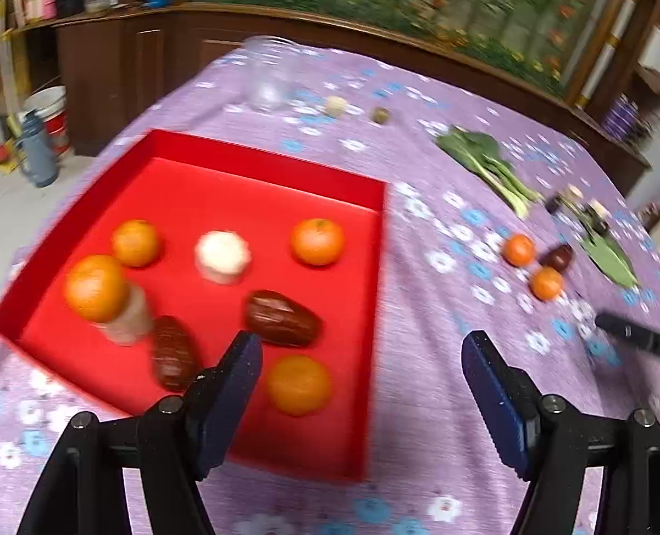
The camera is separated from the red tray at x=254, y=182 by 11.6 inches.
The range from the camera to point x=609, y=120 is 42.4 inches.
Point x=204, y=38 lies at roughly 42.5 inches from the camera.
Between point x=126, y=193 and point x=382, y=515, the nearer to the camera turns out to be point x=382, y=515.
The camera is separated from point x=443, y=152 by 16.2 inches.
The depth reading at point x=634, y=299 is 12.2 inches.
